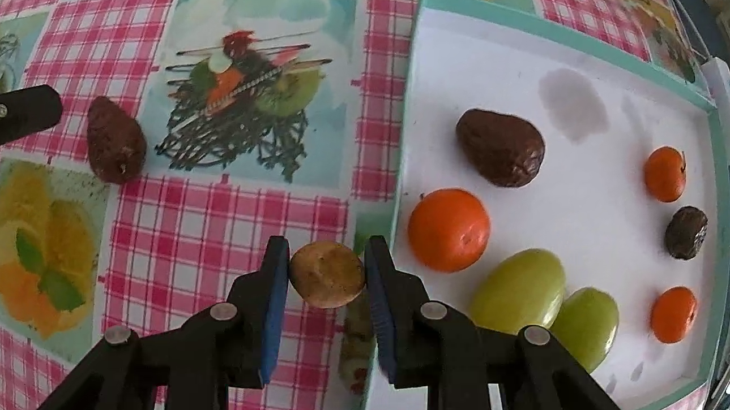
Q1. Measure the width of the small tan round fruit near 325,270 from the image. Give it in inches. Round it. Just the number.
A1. 1

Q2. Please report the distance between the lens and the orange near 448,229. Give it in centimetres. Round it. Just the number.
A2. 13

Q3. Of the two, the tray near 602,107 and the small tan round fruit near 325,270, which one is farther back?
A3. tray

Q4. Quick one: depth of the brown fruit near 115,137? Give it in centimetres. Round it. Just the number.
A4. 15

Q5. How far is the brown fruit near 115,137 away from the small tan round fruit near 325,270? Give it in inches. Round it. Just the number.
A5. 5

